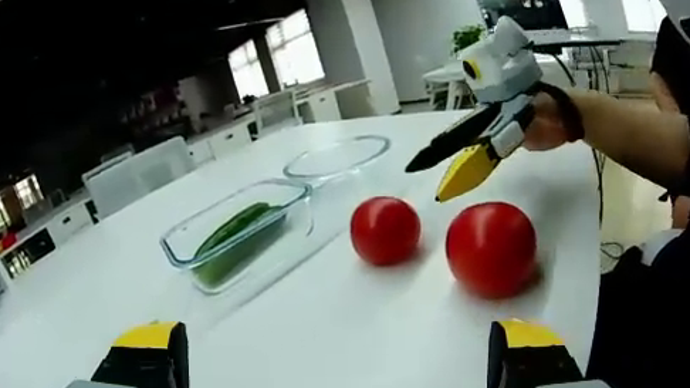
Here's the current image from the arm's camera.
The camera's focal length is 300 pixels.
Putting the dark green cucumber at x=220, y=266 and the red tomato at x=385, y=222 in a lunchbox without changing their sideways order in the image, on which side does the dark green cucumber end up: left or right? left
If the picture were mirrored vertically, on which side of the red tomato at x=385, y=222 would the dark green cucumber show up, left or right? left
